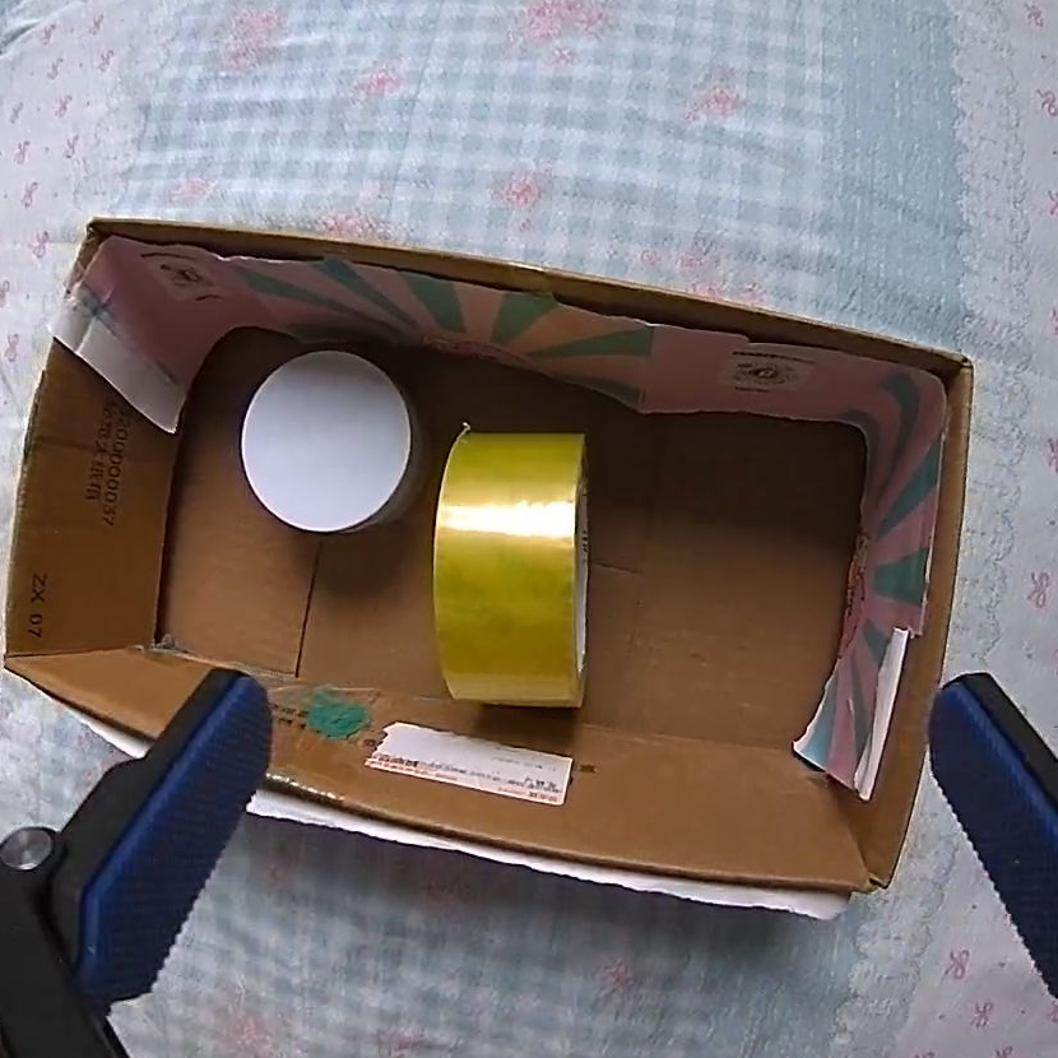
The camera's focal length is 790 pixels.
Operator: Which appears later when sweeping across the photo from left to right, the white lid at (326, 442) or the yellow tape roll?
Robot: The yellow tape roll.
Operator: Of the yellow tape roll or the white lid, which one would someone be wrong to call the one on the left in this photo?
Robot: The yellow tape roll.
